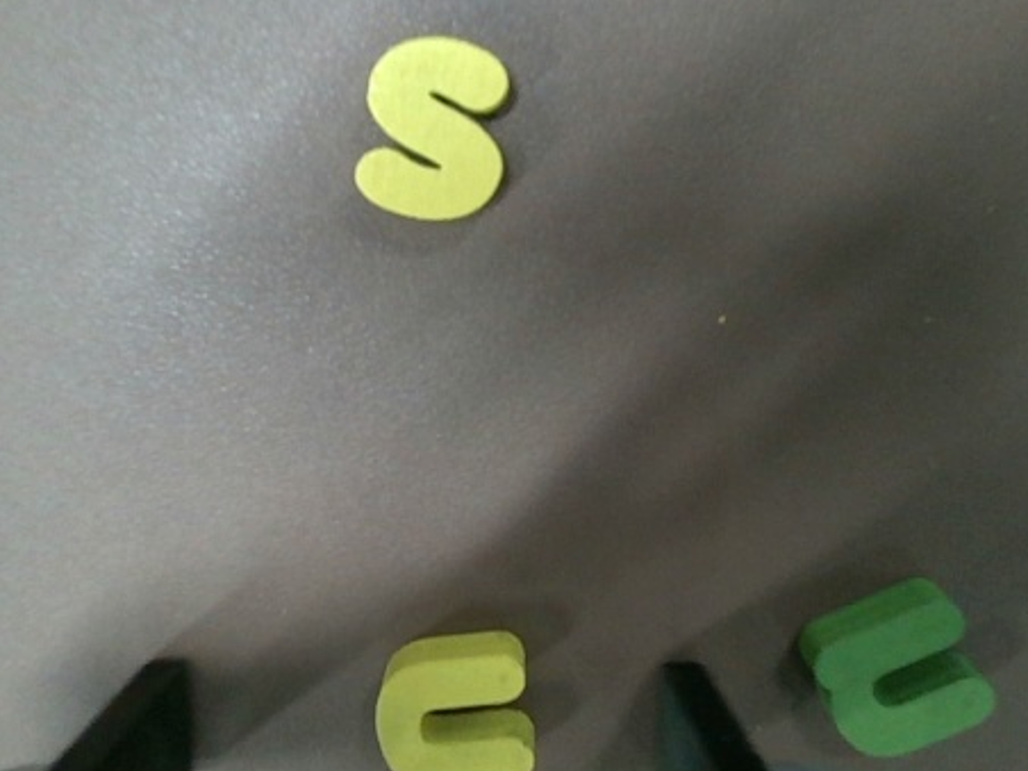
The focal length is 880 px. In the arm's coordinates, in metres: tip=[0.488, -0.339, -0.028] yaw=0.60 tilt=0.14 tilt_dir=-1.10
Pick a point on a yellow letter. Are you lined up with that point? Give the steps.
Yellow letter: pixel (430, 80)
Spot straight below the gripper: (424, 684)
Error right in the picture ≈ 0.007 m
Error up in the picture ≈ 0.106 m
Picture right, in the arm's axes = (cos(yaw), sin(yaw)) = (cos(0.60), sin(0.60)) = (0.825, 0.565)
Picture up, in the arm's axes = (-sin(yaw), cos(yaw)) = (-0.565, 0.825)
Move = error right × picture right + error up × picture up = 0.007 × (0.825, 0.565) + 0.106 × (-0.565, 0.825) = (-0.054, 0.091) m
Target = tip + move = (0.488, -0.339) + (-0.054, 0.091) = (0.434, -0.248) m
Distance to move = √((-0.054)² + 0.091²) = 0.106 m
Lined up (within 0.02 m)? 0.106 ≥ 0.02, so no
